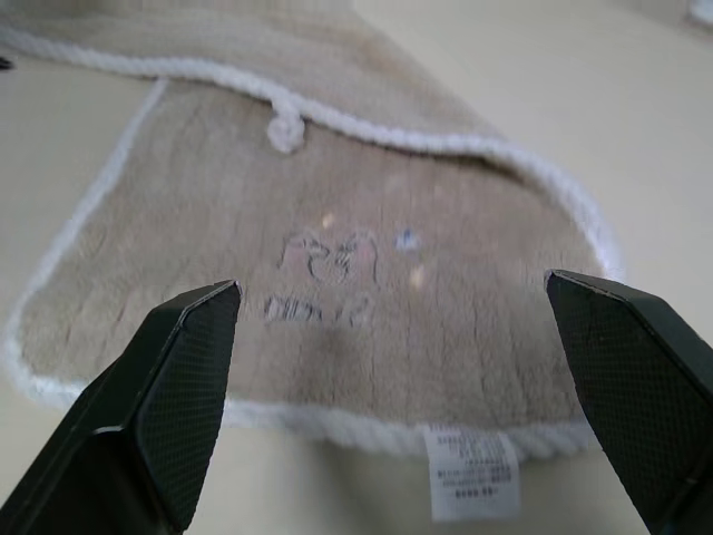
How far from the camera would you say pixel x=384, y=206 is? Maybe 18.9 cm.
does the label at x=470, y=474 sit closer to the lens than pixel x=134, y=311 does Yes
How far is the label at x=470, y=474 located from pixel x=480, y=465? It's about 0.4 cm.
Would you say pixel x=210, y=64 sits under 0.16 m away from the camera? No
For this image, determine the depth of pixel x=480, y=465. Approximately 12.5 cm.
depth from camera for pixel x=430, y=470 Estimated at 12.4 cm.
